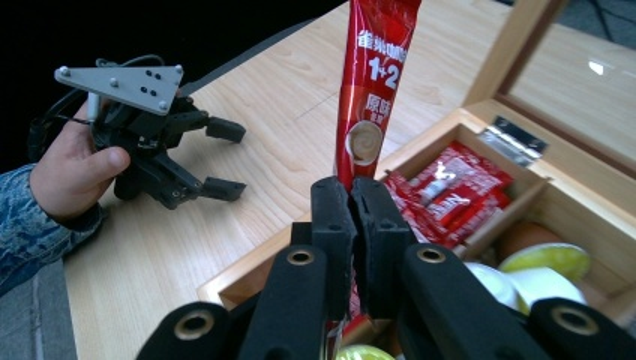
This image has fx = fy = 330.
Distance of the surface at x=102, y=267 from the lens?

Roughly 32.1 cm.

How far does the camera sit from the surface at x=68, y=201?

Roughly 28.4 cm.

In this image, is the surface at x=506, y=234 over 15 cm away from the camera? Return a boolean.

True

